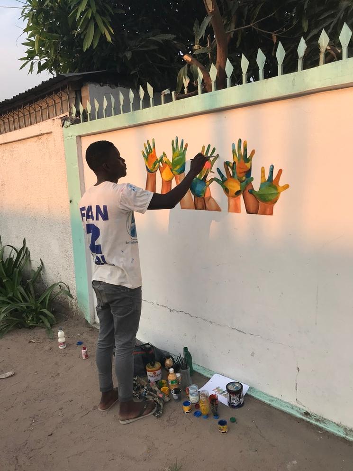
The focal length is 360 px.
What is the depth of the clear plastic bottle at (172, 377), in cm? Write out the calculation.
Endpoints: (170, 368), (174, 388)
True size ≈ 15.2 cm
Size in pixels = √((174 - 170)² + (388 - 368)²) = 20 px
Distance from the camera = focal length · true size / size in pixels = 360 · 15.2 / 20 = 273.6 cm
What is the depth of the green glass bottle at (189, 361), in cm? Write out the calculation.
Endpoints: (185, 346), (192, 375)
True size ≈ 22.9 cm
Size in pixels = √((192 - 185)² + (375 - 346)²) = 30 px
Distance from the camera = focal length · true size / size in pixels = 360 · 22.9 / 30 = 274.8 cm
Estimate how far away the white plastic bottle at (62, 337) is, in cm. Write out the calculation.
Endpoints: (60, 328), (62, 349)
True size ≈ 19.8 cm
Size in pixels = √((62 - 60)² + (349 - 328)²) = 21 px
Distance from the camera = focal length · true size / size in pixels = 360 · 19.8 / 21 = 339.4 cm
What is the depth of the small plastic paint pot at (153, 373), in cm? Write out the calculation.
Endpoints: (155, 361), (155, 382)
True size ≈ 16.0 cm
Size in pixels = 382 - 361 = 21 px
Distance from the camera = focal length · true size / size in pixels = 360 · 16.0 / 21 = 274.3 cm
